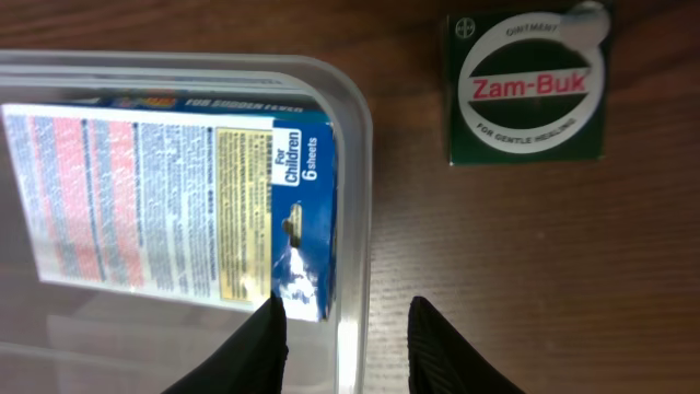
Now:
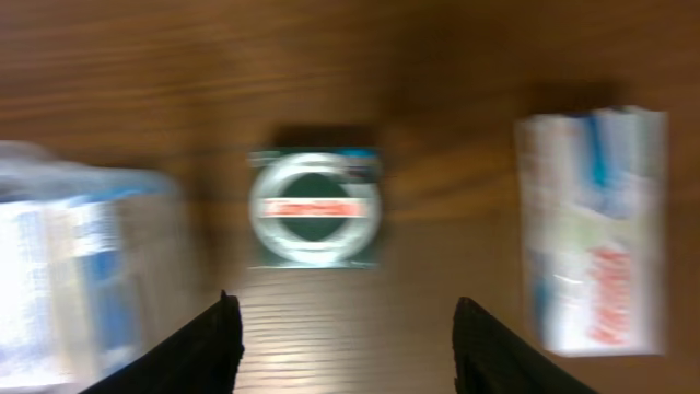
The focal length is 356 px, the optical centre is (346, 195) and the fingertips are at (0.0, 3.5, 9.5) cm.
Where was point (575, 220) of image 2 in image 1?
out of view
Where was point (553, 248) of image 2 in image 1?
out of view
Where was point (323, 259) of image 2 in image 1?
[535, 150]
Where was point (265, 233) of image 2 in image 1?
[474, 121]
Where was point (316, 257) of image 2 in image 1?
[528, 148]
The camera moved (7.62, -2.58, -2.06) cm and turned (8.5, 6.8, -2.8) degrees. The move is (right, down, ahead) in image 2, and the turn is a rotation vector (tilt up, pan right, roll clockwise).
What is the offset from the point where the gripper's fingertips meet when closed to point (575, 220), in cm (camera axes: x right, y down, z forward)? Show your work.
Match in image 1: out of view, so can't triangulate
Depth: about 17.0 cm
Right of the camera: about 11.1 cm
Down from the camera: about 1.2 cm
Offset = (right, down, depth) - fingertips = (11.1, 1.2, 17.0) - (0.0, 3.5, 9.5) = (11.1, -2.3, 7.5) cm
If I closed now, would that point be between the fingertips? no
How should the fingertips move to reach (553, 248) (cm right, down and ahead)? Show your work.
Match in image 1: out of view, so can't triangulate
Depth: about 17.4 cm
Right of the camera = (x - centre x) * depth / focal length = (553 - 346) * 17.4 / 356 = 10.1 cm
Down from the camera = (y - centre y) * depth / focal length = (248 - 195) * 17.4 / 356 = 2.6 cm
Offset = (right, down, depth) - fingertips = (10.1, 2.6, 17.4) - (0.0, 3.5, 9.5) = (10.1, -0.9, 7.9) cm
If I closed now, would that point be between the fingertips? no
